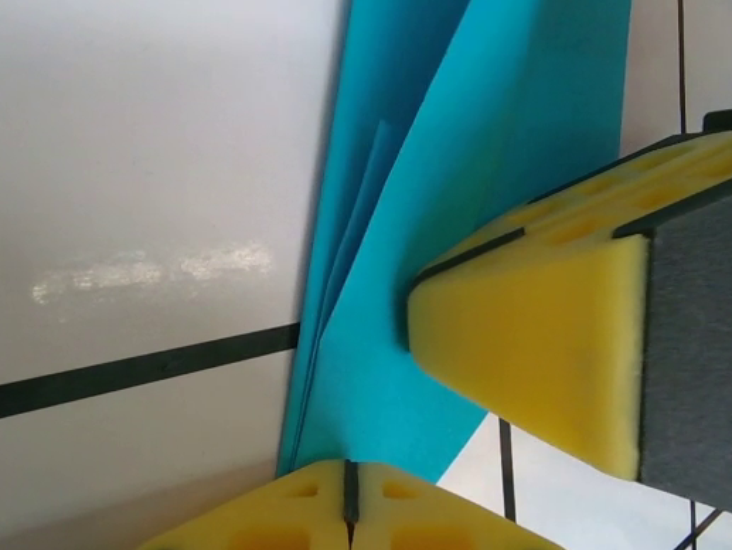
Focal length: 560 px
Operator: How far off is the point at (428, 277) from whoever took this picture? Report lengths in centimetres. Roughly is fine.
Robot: The point at (428, 277) sits about 10 cm away.
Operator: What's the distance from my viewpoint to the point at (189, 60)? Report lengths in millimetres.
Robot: The depth is 78 mm.
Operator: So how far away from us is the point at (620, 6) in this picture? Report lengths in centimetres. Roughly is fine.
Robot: Depth: 15 cm.
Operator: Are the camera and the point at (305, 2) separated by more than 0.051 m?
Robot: Yes.
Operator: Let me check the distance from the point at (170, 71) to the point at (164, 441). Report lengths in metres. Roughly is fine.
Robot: Somewhere around 0.05 m.
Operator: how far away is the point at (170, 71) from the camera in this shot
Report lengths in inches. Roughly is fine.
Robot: Looks like 3 in.
